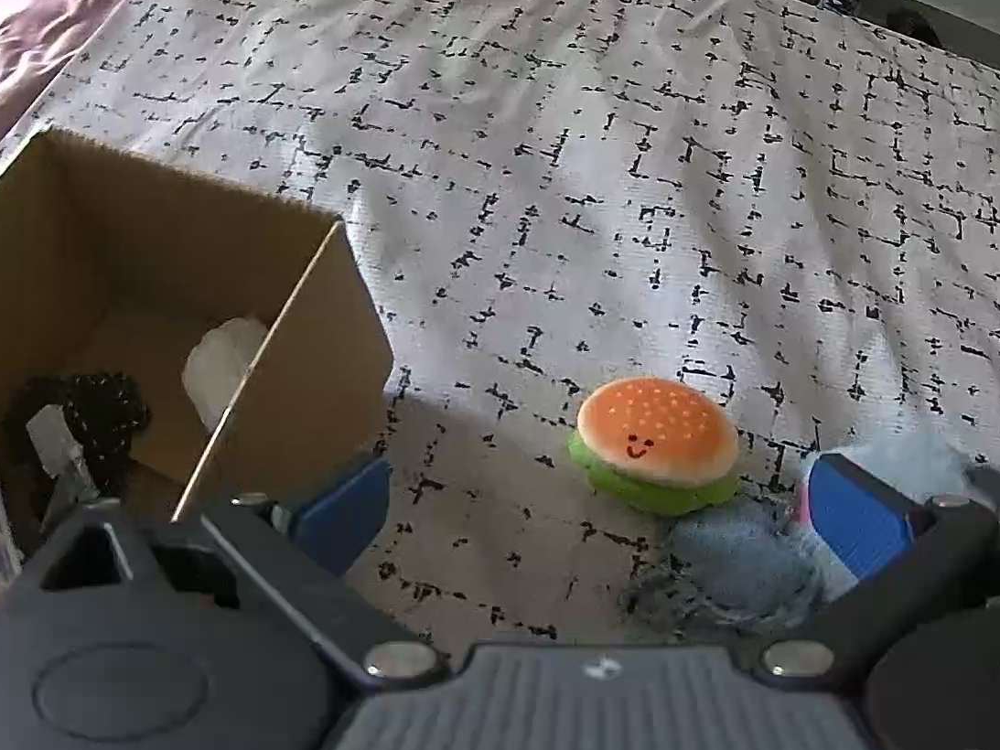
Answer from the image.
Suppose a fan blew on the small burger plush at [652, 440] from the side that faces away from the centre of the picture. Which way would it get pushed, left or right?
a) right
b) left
b
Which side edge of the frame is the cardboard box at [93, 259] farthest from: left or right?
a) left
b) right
b
